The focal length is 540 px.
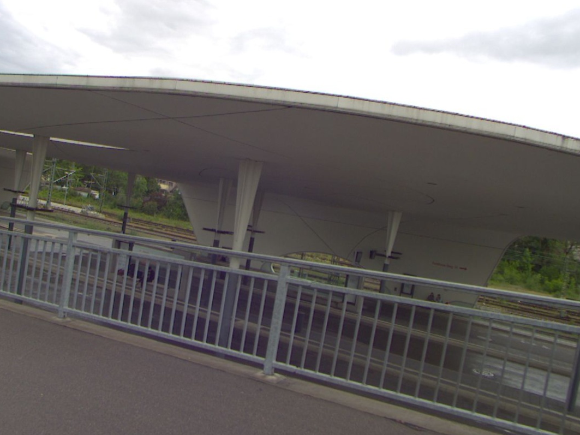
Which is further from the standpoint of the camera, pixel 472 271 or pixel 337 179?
pixel 472 271

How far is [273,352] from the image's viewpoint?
72.2ft

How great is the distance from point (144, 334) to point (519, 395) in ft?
49.4

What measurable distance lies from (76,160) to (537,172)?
30.5 m

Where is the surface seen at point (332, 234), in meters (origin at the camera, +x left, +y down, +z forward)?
(-3.48, 1.47, 47.50)

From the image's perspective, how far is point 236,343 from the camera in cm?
2227

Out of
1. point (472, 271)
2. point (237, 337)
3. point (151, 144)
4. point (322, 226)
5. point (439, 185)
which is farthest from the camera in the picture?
point (322, 226)

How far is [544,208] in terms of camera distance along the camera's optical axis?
17.0 m

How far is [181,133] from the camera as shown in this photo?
538 inches

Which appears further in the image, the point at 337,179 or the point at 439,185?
the point at 337,179

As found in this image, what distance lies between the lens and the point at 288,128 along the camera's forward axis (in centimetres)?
1205

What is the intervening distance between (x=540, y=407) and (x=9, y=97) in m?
21.0

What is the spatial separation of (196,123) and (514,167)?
718cm

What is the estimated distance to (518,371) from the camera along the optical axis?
27.9 meters

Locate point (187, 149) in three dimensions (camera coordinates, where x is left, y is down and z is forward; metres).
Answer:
(3.04, -1.94, 15.86)

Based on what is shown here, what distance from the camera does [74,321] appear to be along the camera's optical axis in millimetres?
20390

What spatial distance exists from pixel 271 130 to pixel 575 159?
6.20m

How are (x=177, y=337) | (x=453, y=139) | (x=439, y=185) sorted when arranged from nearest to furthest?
(x=453, y=139) → (x=439, y=185) → (x=177, y=337)

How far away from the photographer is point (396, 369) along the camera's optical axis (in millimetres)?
22670

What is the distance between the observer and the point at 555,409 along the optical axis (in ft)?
70.6

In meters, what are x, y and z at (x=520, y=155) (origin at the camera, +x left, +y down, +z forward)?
(-4.65, -1.22, 12.04)

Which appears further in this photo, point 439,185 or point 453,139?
point 439,185

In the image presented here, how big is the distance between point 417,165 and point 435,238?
32319mm
